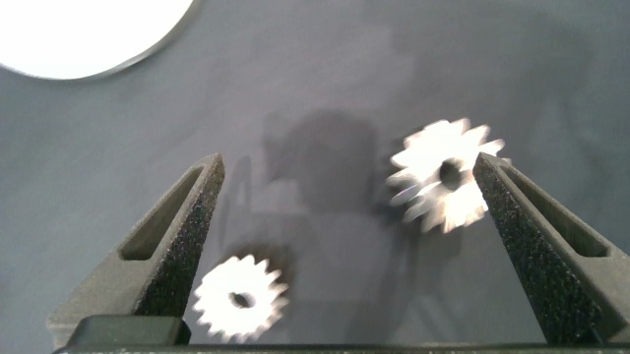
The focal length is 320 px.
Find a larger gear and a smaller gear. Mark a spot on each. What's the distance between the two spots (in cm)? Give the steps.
Larger gear: pixel (436, 158), depth ≈ 14.4 cm
Smaller gear: pixel (239, 305), depth ≈ 16.2 cm
Offset in the image plane ≈ 11.9 cm
Depth offset = 16.2 − 14.4 = 1.8 cm
Total distance = √(offset in the image plane² + depth offset²) = √(11.9² + 1.8²) = 12.0 cm
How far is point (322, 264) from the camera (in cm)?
17.8
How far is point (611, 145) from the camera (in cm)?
16.6
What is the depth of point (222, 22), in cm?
16.4
